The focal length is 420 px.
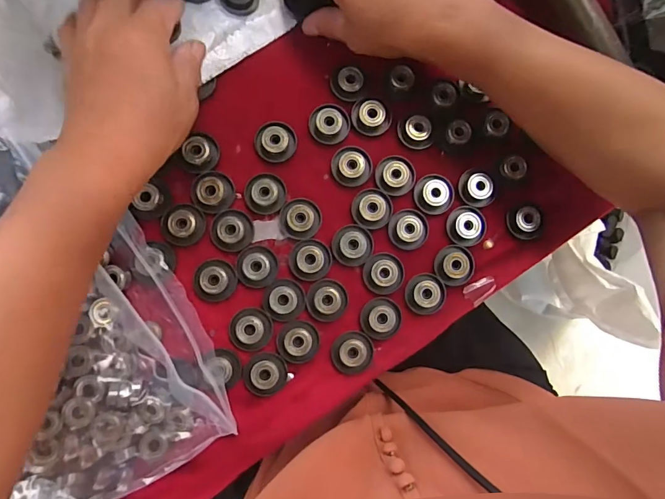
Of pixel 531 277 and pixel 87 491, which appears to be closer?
pixel 87 491

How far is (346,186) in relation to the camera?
0.343m

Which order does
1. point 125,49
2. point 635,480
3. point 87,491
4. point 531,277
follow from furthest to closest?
point 531,277 > point 87,491 > point 125,49 > point 635,480

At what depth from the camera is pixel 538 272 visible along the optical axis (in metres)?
0.844

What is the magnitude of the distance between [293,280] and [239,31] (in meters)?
0.206

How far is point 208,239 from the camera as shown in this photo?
0.343m

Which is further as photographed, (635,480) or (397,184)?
(397,184)

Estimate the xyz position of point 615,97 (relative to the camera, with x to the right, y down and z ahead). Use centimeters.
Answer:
(18.6, -10.0, 25.6)

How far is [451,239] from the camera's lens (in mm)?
338

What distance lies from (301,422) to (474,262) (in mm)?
189

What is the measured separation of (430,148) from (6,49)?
313mm

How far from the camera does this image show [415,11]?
271mm

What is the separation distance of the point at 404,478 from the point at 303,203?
0.695 ft

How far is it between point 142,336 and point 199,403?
2.55 inches

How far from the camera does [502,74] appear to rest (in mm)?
263

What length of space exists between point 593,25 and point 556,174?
119mm

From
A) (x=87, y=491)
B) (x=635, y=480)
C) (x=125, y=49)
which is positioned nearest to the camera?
(x=635, y=480)

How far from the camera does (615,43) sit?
314 mm

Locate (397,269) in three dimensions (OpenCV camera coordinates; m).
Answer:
(0.053, 0.016, 0.334)

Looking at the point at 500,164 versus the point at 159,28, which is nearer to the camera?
the point at 159,28

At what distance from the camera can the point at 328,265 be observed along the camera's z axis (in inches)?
13.24

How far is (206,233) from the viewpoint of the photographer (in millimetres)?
343

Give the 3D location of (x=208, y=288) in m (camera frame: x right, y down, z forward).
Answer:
(-0.094, 0.030, 0.331)
